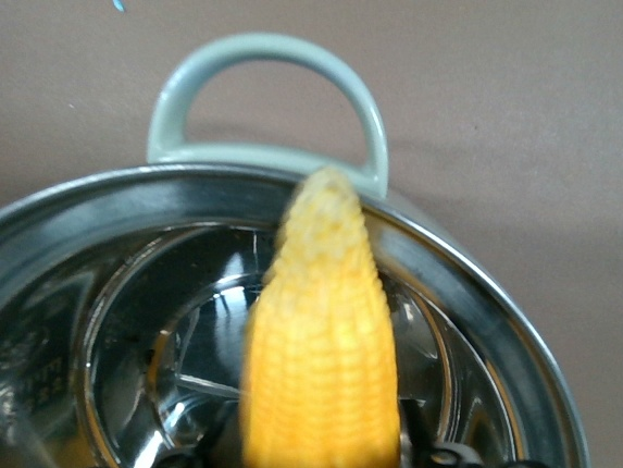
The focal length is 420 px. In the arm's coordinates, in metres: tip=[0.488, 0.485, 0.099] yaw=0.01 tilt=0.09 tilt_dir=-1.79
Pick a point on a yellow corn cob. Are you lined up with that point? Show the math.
Yellow corn cob: pixel (318, 382)
Where the gripper would land: (322, 416)
Gap right in the picture ≈ 0.002 m
Gap up in the picture ≈ 0.033 m
Picture right, in the arm's axes = (cos(yaw), sin(yaw)) = (cos(0.01), sin(0.01)) = (1.000, 0.010)
Picture up, in the arm's axes = (-sin(yaw), cos(yaw)) = (-0.010, 1.000)
Move = gap right × picture right + gap up × picture up = 0.002 × (1.000, 0.010) + 0.033 × (-0.010, 1.000) = (0.002, 0.033) m
Goal = tip + move = (0.488, 0.485) + (0.002, 0.033) = (0.490, 0.518) m
Length of the move = √(0.002² + 0.033²) = 0.033 m
Lined up (within 0.02 m)? 0.033 ≥ 0.02, so no
